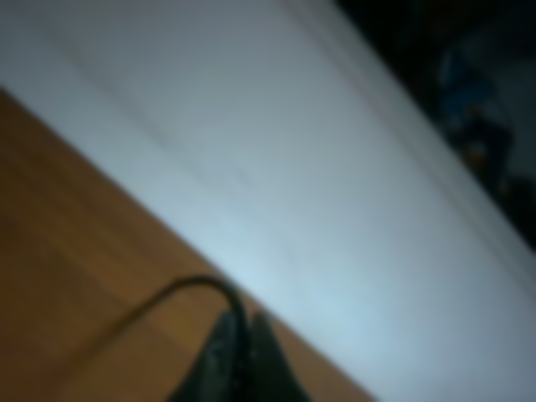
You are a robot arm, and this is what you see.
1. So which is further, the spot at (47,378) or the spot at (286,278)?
spot at (286,278)
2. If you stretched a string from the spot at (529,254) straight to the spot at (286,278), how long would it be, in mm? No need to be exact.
344
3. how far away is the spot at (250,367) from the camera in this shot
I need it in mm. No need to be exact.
66
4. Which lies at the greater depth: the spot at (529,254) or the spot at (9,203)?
spot at (529,254)
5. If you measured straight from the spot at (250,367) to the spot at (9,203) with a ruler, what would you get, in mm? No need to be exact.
477
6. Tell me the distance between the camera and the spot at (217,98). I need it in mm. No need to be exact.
448
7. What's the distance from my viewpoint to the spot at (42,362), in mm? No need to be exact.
373
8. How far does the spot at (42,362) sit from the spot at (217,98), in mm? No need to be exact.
356
